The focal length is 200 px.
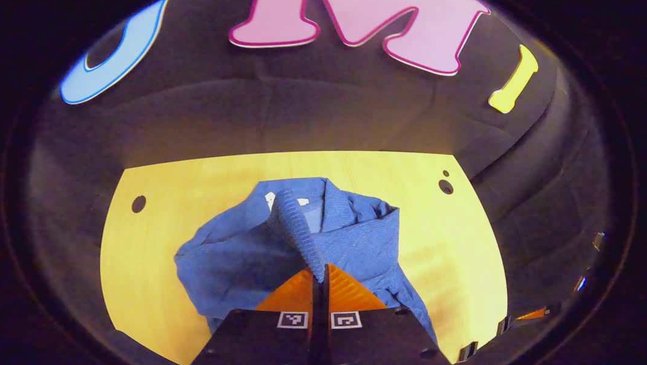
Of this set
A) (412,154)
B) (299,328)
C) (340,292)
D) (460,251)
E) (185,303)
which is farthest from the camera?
(412,154)

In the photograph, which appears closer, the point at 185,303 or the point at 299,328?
the point at 299,328

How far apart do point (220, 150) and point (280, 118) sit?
7.58 inches

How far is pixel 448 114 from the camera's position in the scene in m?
0.384

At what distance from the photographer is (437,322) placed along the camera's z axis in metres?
0.300

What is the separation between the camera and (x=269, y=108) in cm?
33.2

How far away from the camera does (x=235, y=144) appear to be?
426 mm

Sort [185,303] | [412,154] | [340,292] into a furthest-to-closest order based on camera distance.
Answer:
[412,154]
[185,303]
[340,292]

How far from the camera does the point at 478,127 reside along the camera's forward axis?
434 mm

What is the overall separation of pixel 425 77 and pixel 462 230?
480mm

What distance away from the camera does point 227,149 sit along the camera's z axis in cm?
43.9

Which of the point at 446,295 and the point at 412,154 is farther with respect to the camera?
the point at 412,154

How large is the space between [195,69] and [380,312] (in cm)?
37.5

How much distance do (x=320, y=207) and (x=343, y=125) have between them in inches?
8.55

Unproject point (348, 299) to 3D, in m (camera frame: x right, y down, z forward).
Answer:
(0.015, 0.073, 0.089)

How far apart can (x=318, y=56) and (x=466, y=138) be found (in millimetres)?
532

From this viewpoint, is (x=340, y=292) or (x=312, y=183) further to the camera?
(x=312, y=183)

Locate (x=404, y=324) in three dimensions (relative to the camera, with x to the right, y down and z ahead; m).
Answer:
(0.036, 0.068, 0.056)

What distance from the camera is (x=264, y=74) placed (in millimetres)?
255

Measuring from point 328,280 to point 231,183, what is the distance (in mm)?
417

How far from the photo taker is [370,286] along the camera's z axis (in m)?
0.325

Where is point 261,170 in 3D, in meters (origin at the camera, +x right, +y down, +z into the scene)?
(-0.158, -0.037, 0.480)

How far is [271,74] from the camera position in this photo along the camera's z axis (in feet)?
0.848
